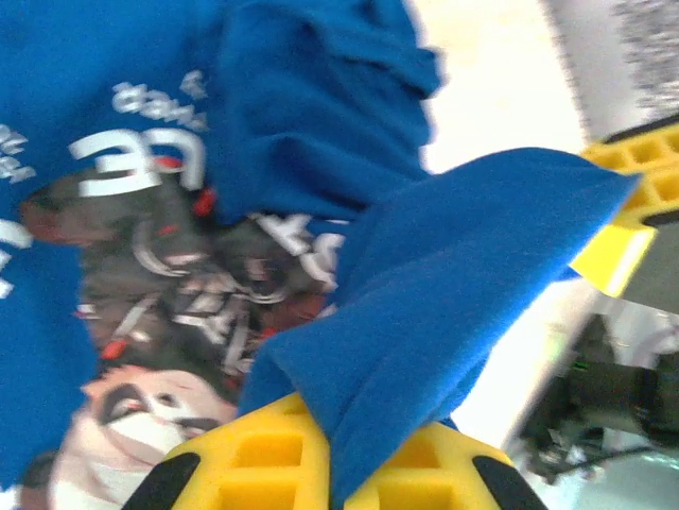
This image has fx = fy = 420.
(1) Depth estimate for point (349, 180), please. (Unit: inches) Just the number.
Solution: 9.7
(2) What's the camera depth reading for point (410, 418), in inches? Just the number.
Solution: 2.5
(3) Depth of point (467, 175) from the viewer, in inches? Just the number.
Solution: 5.8
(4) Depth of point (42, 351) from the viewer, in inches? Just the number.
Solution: 6.6
